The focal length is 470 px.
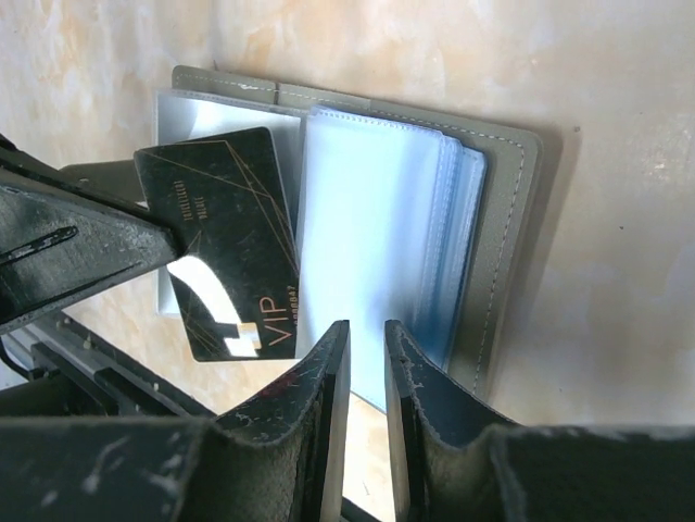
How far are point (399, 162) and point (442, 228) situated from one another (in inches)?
0.89

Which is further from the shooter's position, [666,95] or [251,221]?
[251,221]

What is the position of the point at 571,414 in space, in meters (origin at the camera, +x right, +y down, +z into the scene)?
(0.060, 0.041, 0.121)

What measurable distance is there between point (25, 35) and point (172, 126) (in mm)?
281

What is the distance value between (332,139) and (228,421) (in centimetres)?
9.9

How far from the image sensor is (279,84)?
17.6cm

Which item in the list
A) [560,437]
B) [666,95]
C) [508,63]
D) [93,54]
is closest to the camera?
[560,437]

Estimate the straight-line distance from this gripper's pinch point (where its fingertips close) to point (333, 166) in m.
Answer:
0.052

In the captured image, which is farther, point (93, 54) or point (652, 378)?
point (93, 54)

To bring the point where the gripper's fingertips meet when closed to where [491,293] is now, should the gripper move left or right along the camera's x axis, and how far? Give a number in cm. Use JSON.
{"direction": "right", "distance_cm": 3.3}

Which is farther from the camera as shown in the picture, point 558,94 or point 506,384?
point 506,384

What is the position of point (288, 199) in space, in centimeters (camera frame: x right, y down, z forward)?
(-2.1, -2.2, 17.3)

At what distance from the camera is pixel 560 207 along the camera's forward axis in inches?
4.47

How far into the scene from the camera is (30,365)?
1.618 ft

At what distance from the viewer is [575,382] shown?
0.119 metres

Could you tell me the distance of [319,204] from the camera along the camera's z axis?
0.157 m

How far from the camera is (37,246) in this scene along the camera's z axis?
0.177 metres

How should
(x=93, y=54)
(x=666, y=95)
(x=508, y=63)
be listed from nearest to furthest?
1. (x=666, y=95)
2. (x=508, y=63)
3. (x=93, y=54)

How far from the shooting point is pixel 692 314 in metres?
0.098

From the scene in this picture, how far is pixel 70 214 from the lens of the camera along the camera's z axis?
6.88 inches

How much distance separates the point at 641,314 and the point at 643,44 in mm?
60

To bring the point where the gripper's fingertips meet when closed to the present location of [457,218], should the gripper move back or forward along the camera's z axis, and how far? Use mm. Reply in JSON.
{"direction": "back", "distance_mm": 20}

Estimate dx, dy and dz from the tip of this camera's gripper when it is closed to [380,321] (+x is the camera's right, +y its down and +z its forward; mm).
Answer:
(4, -2, 2)

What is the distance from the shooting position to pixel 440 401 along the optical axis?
0.271ft

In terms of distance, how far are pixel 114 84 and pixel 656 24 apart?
272 millimetres

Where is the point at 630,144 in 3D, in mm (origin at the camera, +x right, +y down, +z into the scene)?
(63, -26, 100)

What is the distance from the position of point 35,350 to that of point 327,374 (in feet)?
1.619
